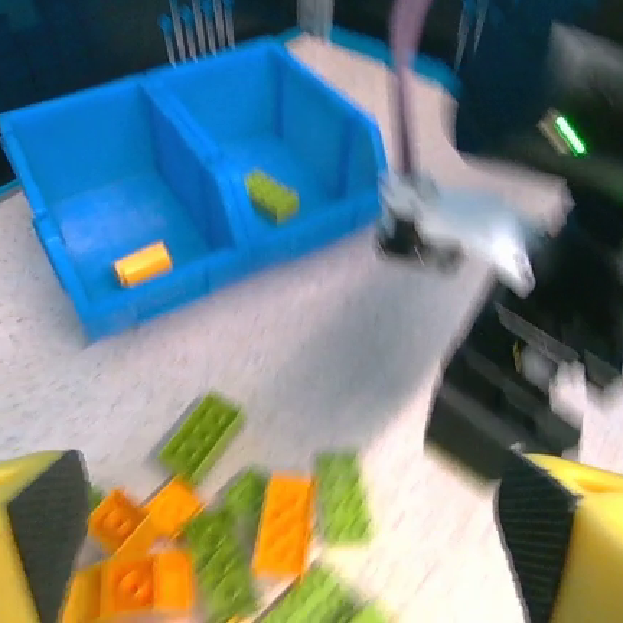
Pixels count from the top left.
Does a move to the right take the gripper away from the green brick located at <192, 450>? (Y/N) Y.
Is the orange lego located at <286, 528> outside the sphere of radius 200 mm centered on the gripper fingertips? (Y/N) Y.
